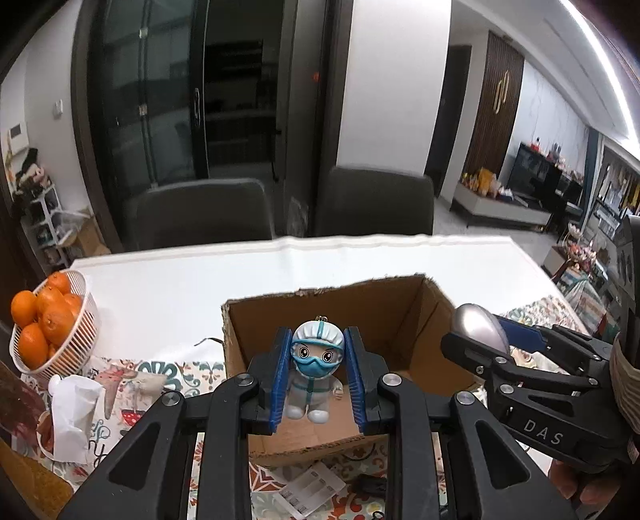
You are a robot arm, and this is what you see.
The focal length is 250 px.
the masked doll at (314, 370)-to-point (419, 300) depth gap (cm) = 19.0
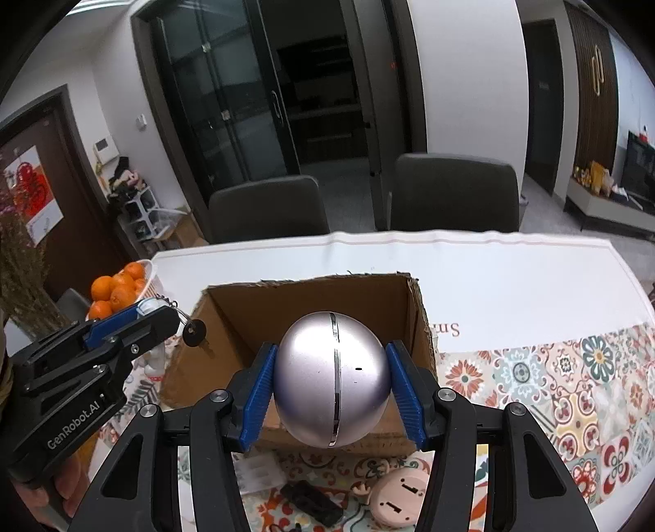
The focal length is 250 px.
the key at (193, 332)-to-point (342, 135) depth gap (cm) = 253.4
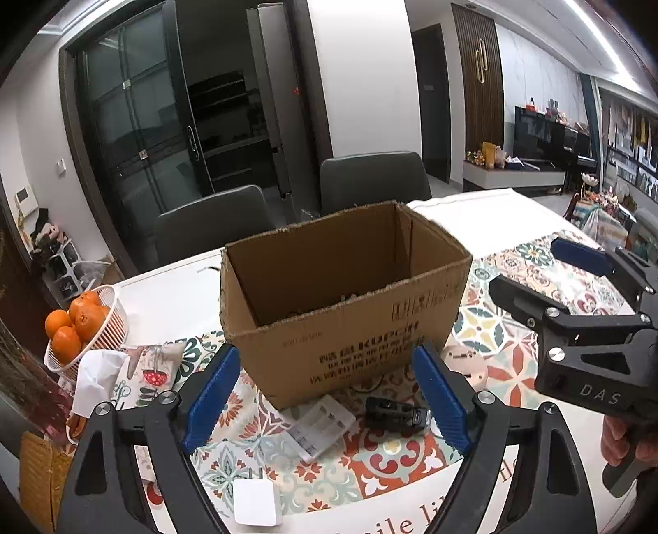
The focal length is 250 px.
the open cardboard box at (350, 329)-to-point (485, 249) depth gap (cm) = 24.5
